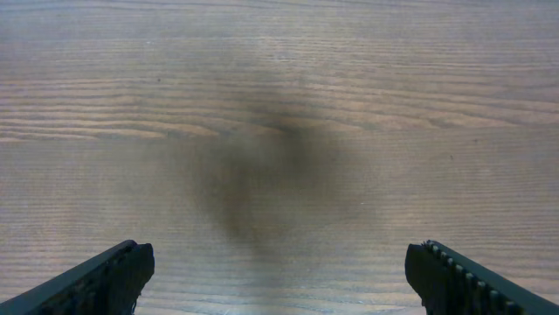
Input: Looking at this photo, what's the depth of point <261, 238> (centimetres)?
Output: Roughly 27.7 cm
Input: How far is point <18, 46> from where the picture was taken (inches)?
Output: Roughly 14.0 in
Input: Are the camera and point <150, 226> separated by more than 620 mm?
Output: Nope
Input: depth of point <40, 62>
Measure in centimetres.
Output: Roughly 34.8 cm
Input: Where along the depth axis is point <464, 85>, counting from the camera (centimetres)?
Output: Roughly 34.7 cm
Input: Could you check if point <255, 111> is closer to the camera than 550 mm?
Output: Yep
